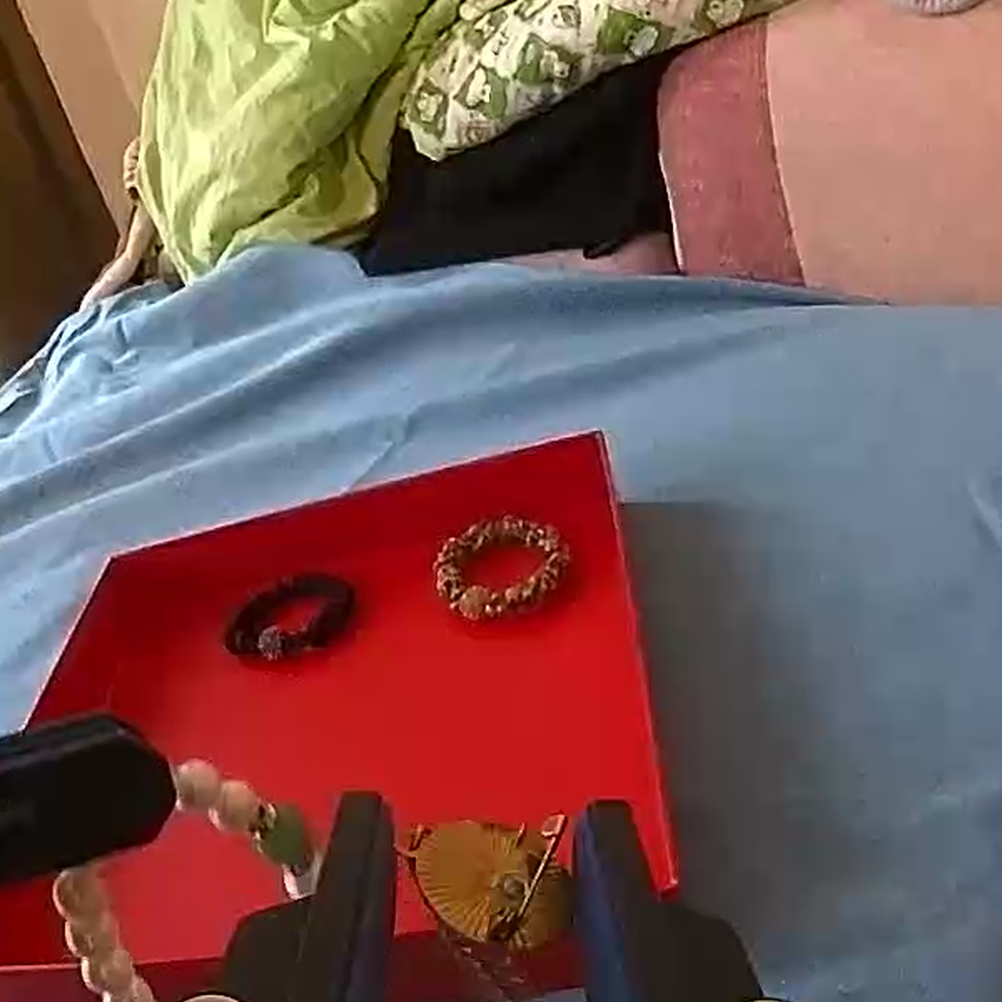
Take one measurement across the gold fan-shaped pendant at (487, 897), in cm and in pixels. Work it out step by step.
True span ≈ 1.6 cm
Opposite edges: (483, 822), (490, 944)
Span in the image = sqrt((490 - 483)^2 + (944 - 822)^2) = 122 px
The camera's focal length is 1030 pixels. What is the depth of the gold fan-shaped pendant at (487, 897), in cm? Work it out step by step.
Depth = focal length * true span / span in the image = 1030 * 1.6 / 122 = 13.5 cm
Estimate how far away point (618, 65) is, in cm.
61.7
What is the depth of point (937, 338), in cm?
47.7
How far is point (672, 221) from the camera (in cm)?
69.8
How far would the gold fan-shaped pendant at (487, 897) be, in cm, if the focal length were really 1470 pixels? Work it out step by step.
Depth = focal length * true span / span in the image = 1470 * 1.6 / 122 = 19.3 cm
